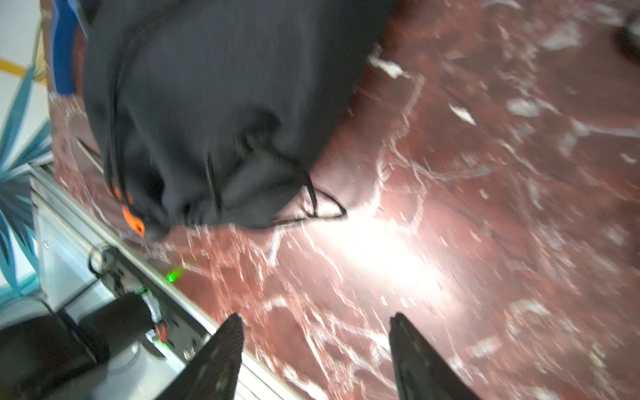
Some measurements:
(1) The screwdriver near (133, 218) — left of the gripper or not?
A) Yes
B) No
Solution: A)
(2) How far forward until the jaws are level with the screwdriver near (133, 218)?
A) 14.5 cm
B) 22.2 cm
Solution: A)
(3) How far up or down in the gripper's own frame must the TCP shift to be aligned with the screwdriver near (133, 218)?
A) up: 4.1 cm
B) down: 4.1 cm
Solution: B)
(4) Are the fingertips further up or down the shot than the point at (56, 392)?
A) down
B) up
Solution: B)
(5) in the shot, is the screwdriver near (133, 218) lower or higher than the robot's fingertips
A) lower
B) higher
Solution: B)
